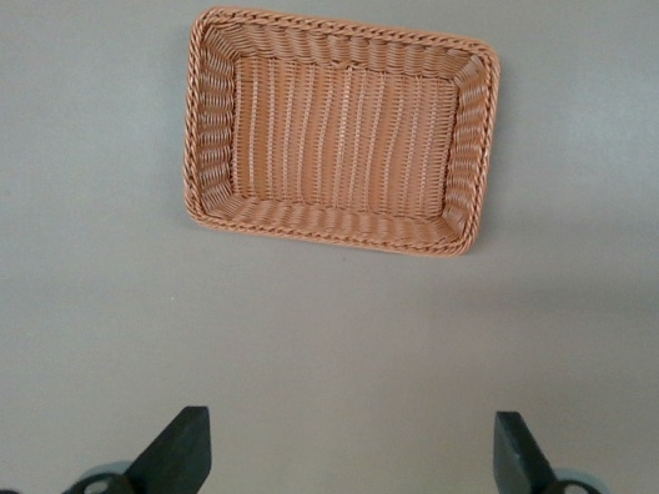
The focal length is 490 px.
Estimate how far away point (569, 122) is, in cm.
60.5
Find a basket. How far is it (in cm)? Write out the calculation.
Location: (336, 131)
Edge pixels: (187, 113), (488, 151)
Span in the image = √((488 − 187)² + (151 − 113)²) = 303 px
Physical span ≈ 34.7 cm
Distance = focal length × physical span / span in the image = 490 × 34.7 / 303 = 56.1 cm
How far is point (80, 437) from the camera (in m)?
0.690
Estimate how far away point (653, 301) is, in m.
0.648
